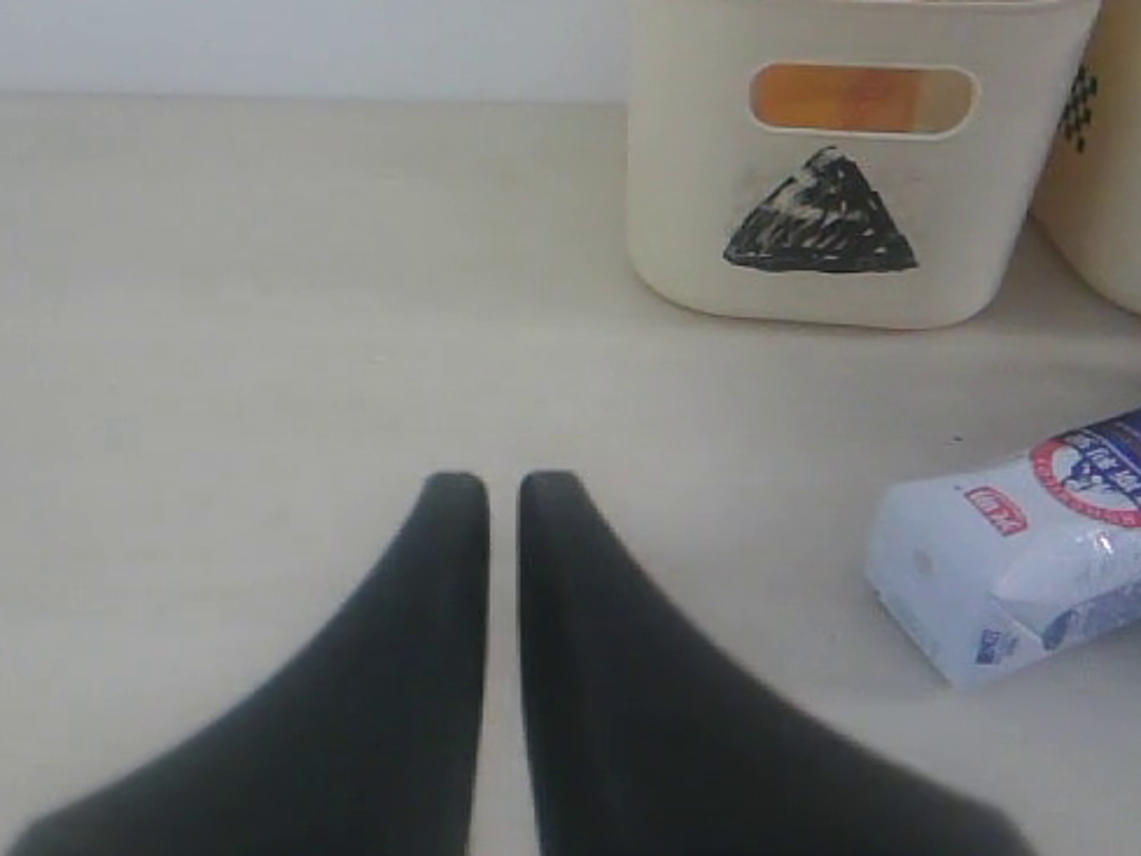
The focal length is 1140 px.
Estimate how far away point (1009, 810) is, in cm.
30.4
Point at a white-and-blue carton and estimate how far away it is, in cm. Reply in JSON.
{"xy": [1065, 532], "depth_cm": 32.1}
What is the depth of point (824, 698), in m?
0.333
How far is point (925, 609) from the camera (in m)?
0.336
